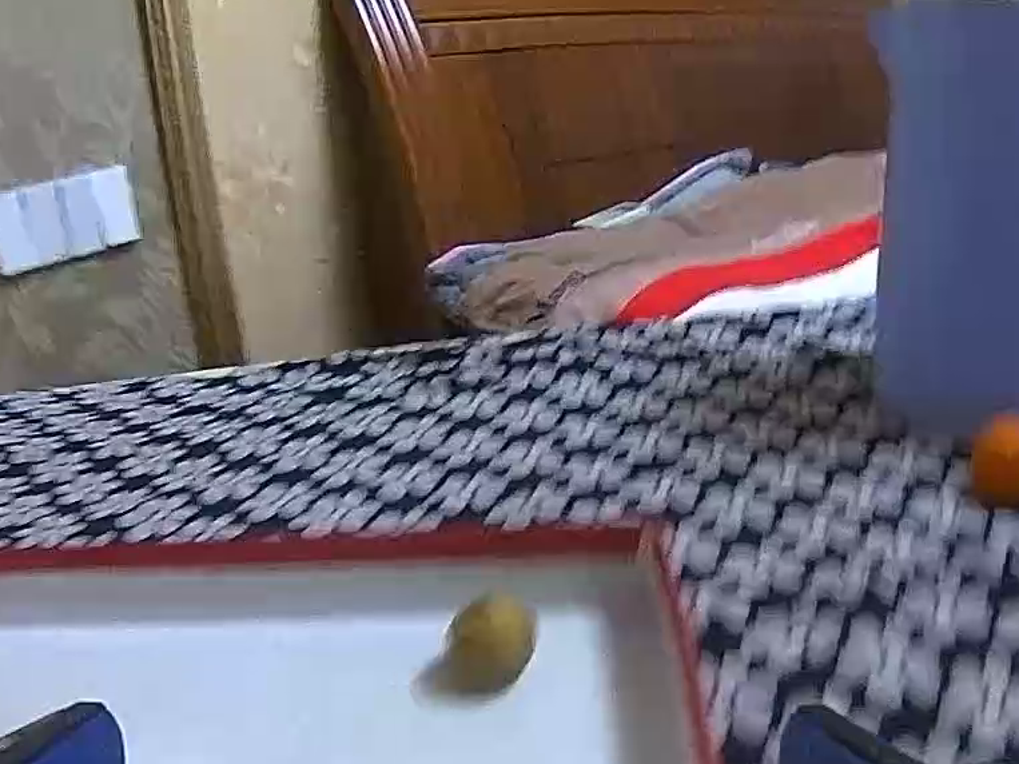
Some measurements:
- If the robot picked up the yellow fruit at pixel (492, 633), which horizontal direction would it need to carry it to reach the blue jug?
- Right
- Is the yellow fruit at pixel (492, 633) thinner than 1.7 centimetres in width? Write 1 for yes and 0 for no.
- 0
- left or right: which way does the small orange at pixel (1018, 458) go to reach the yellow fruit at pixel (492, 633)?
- Left
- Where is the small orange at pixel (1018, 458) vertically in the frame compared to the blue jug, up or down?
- Down
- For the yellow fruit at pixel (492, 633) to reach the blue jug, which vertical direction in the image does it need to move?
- Up
